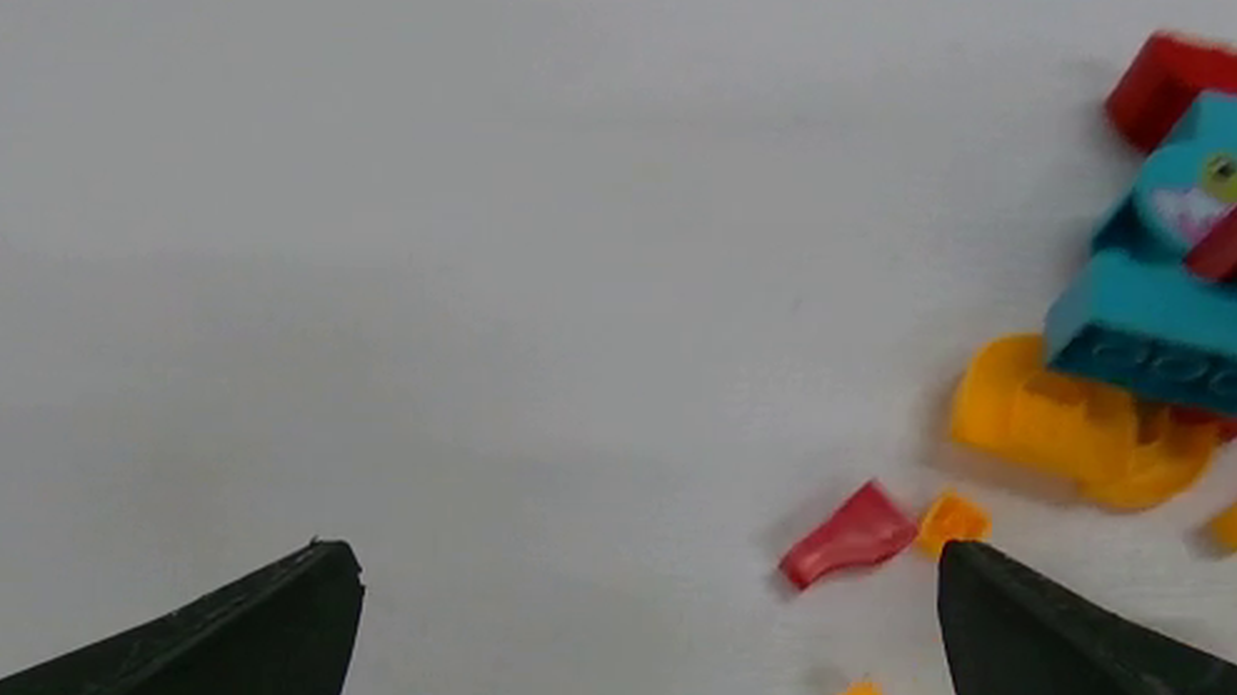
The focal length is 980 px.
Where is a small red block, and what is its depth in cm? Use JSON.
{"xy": [868, 531], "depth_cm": 25.3}
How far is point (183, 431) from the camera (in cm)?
26.7
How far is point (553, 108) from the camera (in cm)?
30.9
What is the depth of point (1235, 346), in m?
0.240
